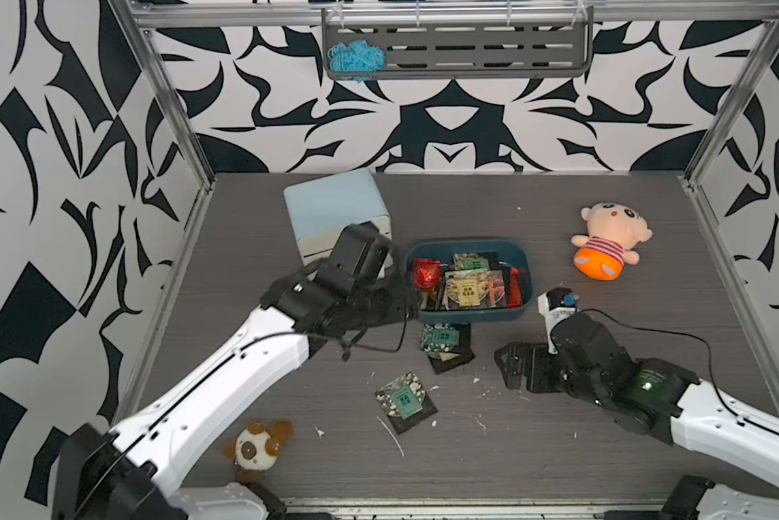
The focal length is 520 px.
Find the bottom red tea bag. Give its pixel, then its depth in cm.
(514, 300), 98.8 cm
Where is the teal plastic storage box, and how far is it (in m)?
(450, 279), 0.975 m
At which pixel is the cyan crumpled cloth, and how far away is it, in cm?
(355, 59), 92.1 cm
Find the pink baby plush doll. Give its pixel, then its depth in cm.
(615, 230), 102.5 cm
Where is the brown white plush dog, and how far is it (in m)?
(255, 450), 0.804 m
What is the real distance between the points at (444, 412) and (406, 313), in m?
0.277
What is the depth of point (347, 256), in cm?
59.6
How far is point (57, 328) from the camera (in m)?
0.787
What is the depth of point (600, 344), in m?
0.609
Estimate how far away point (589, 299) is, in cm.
102.4
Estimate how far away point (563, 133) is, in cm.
117.9
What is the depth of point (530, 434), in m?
0.858
